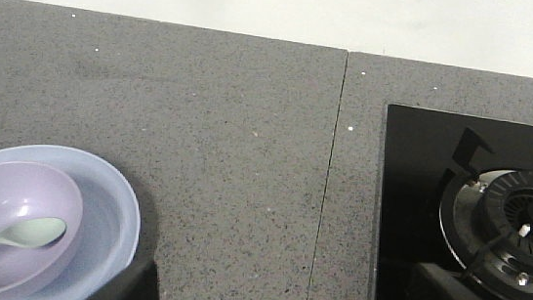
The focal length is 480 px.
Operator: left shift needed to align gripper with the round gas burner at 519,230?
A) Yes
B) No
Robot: B) No
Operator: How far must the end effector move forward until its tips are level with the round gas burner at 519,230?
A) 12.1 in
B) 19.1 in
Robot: A) 12.1 in
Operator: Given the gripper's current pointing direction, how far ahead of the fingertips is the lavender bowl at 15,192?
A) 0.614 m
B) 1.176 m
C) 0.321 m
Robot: C) 0.321 m
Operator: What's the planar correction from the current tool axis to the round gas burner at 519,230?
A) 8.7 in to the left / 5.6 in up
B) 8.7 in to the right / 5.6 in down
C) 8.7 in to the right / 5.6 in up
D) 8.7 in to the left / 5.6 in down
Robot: B) 8.7 in to the right / 5.6 in down
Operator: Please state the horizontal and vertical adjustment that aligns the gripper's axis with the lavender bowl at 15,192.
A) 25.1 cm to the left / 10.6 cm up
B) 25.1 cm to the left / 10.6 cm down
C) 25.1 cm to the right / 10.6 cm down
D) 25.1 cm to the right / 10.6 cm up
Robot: B) 25.1 cm to the left / 10.6 cm down
